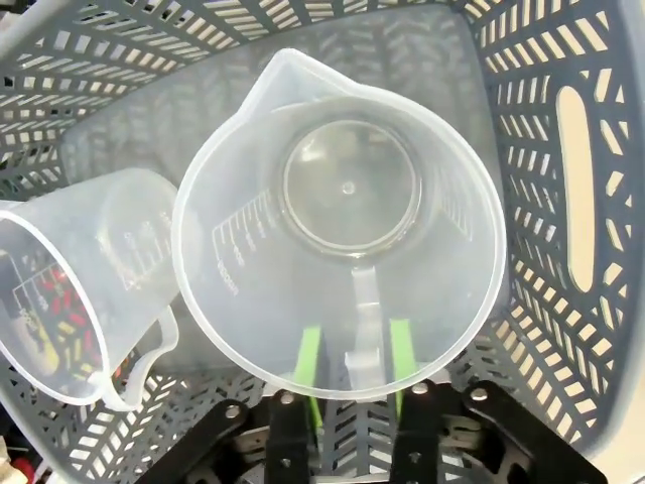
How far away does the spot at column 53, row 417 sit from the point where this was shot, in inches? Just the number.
6.5
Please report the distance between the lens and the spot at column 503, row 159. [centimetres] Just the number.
18.5
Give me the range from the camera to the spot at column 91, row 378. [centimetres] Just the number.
13.8
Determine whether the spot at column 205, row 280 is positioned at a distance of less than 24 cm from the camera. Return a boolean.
true
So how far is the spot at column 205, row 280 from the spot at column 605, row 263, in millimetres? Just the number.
142
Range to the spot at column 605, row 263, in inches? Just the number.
4.3
